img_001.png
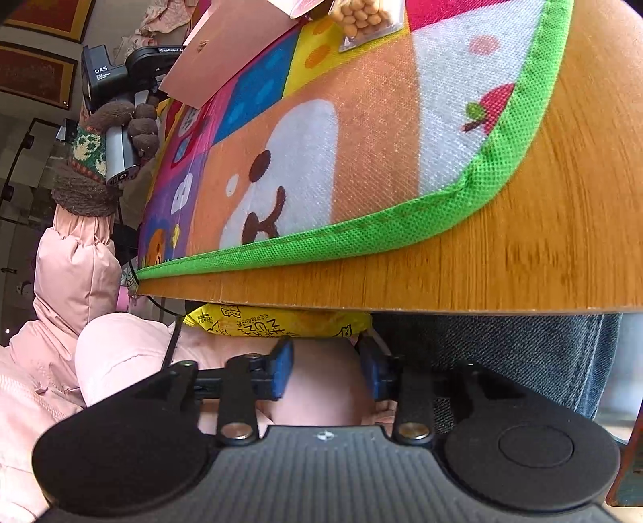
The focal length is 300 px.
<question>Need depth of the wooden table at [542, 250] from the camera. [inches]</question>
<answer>Roughly 2.7 inches.</answer>
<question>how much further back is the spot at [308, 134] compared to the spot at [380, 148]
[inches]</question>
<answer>Roughly 1.4 inches.</answer>
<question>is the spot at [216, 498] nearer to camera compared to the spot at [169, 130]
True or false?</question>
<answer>True.</answer>
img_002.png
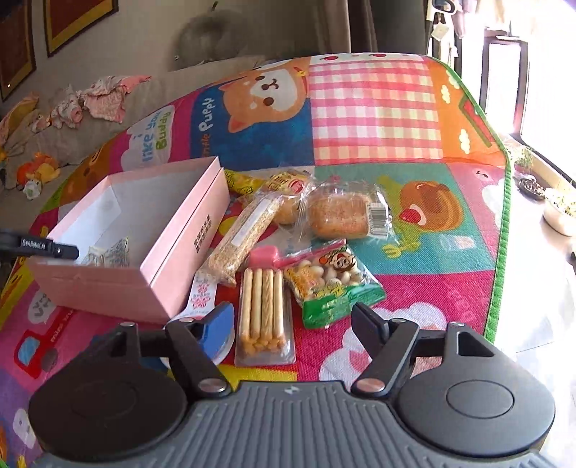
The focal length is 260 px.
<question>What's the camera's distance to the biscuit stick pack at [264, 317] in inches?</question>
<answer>Roughly 7.3 inches.</answer>
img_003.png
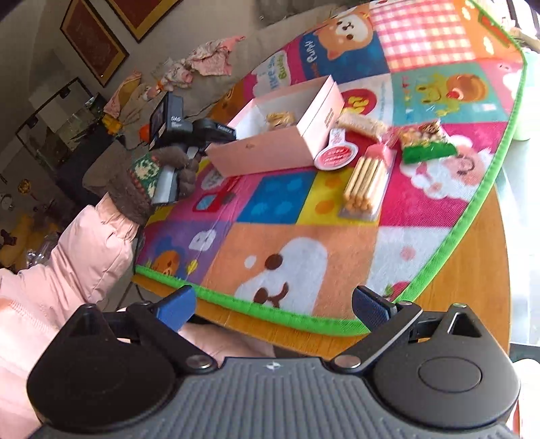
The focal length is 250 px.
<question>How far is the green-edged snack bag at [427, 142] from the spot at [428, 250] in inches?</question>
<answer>Roughly 5.7 inches.</answer>
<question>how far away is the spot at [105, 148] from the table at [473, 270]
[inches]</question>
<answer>Roughly 113.7 inches.</answer>
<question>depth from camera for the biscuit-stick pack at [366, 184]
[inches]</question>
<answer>Roughly 10.1 inches.</answer>
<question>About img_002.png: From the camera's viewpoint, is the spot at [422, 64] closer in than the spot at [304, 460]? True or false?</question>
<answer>False.</answer>
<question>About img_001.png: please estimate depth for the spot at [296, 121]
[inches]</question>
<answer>Roughly 6.3 inches.</answer>
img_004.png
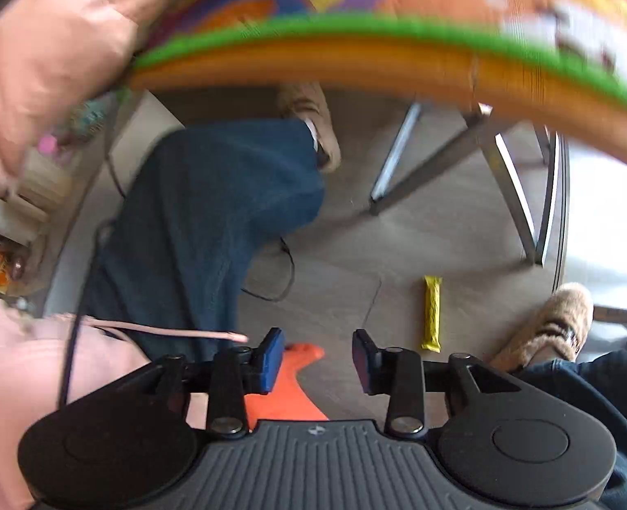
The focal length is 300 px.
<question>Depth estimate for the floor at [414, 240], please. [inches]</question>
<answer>Roughly 23.4 inches.</answer>
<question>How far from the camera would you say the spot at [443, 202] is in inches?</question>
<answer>Roughly 23.6 inches.</answer>
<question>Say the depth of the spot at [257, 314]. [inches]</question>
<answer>Roughly 25.9 inches.</answer>
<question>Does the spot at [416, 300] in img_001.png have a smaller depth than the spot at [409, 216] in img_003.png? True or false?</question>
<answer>True.</answer>
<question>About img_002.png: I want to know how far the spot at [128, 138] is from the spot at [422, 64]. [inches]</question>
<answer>Roughly 21.7 inches.</answer>
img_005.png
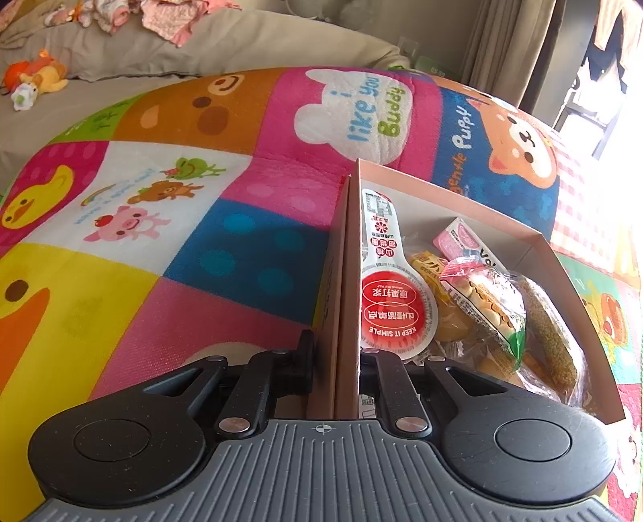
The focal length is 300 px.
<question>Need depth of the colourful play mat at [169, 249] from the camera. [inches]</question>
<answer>Roughly 7.3 inches.</answer>
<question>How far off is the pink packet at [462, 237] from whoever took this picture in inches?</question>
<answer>Roughly 8.5 inches.</answer>
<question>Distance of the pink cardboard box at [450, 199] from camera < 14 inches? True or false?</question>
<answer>True.</answer>
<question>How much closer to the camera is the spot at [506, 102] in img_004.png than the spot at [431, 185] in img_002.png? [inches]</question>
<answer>9.0 inches.</answer>
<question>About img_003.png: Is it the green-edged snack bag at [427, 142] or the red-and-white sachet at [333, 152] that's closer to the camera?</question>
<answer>The green-edged snack bag.</answer>
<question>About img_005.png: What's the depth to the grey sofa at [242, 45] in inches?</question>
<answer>Roughly 28.7 inches.</answer>
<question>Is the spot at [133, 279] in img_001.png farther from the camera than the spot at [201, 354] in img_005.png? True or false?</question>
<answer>True.</answer>
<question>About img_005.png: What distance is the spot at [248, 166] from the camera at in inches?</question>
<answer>Roughly 11.7 inches.</answer>
